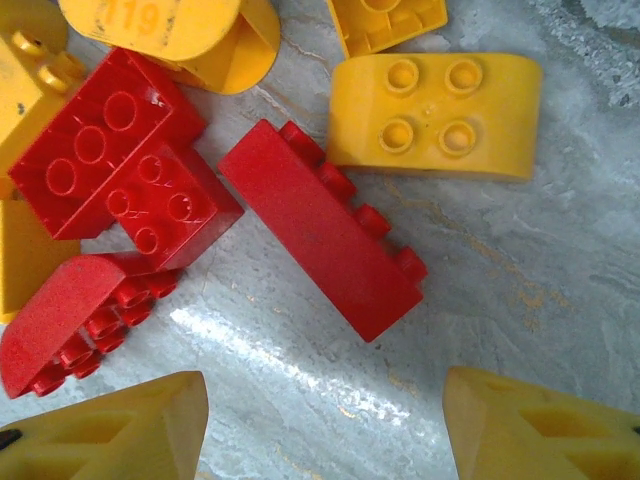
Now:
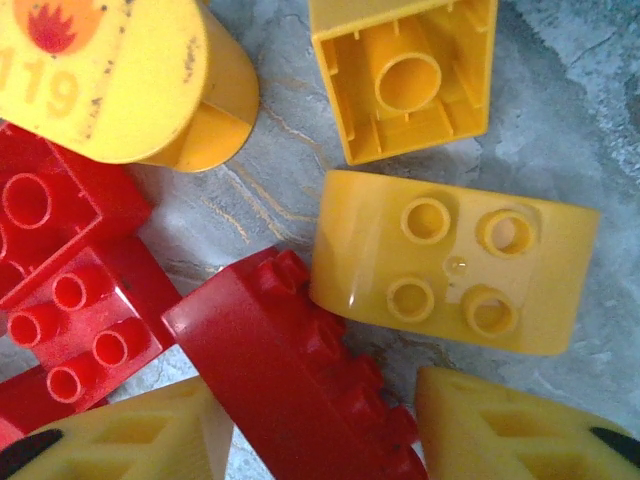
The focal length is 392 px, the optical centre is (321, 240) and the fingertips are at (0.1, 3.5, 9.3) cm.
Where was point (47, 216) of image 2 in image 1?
[134, 119]
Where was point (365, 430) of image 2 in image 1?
[375, 235]
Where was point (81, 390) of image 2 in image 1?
[159, 244]
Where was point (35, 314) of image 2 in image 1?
[126, 190]
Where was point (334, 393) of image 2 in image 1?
[349, 211]
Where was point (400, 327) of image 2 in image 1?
[390, 161]
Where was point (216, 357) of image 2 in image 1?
[257, 182]
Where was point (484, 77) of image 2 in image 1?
out of view
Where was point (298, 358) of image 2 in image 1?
[319, 180]
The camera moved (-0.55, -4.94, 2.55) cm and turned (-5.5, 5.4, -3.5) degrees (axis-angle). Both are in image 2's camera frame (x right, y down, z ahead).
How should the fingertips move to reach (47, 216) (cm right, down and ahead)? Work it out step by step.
Same point in image 1: (134, 119)
Lens distortion: small
Without the rotation = (134, 119) rotated by (5.5, -5.4, 3.5) degrees = (88, 55)
Parallax in y = 55 - 216 = -161 px
Pixels from centre = 55 - 240 = -185 px
Depth = (focal length × move down - pixels from centre × move ahead) / parallax = (392 × (-4.94) - (-185) × 2.55) / (-161) = (-1936.48 - (-471.75)) / (-161) = -1464.73 / (-161) = 9.1 cm
Right of the camera = (x - centre x) × depth / focal length = (47 - 321) × 9.1 / 392 = -6.4 cm
Down from the camera = (y - centre y) × depth / focal length = (216 - 240) × 9.1 / 392 = -0.6 cm
Offset = (right, down, depth) - fingertips = (-6.4, -0.6, 9.1) - (0.1, 3.5, 9.3) = (-6.5, -4.1, -0.2) cm
Is that point where the fingertips would close? no
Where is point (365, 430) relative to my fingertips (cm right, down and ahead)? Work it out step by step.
Same point in image 1: (375, 235)
Lens distortion: small
Without the rotation = (375, 235) rotated by (5.5, -5.4, 3.5) degrees = (339, 200)
Parallax in y = 200 - 430 = -230 px
Pixels from centre = 200 - 240 = -40 px
Depth = (focal length × move down - pixels from centre × move ahead) / parallax = (392 × (-4.94) - (-40) × 2.55) / (-230) = (-1936.48 - (-102)) / (-230) = -1834.48 / (-230) = 8.0 cm
Right of the camera = (x - centre x) × depth / focal length = (365 - 321) × 8.0 / 392 = 0.9 cm
Down from the camera = (y - centre y) × depth / focal length = (430 - 240) × 8.0 / 392 = 3.9 cm
Offset = (right, down, depth) - fingertips = (0.9, 3.9, 8.0) - (0.1, 3.5, 9.3) = (0.8, 0.4, -1.3) cm
Is that point where the fingertips would close? yes
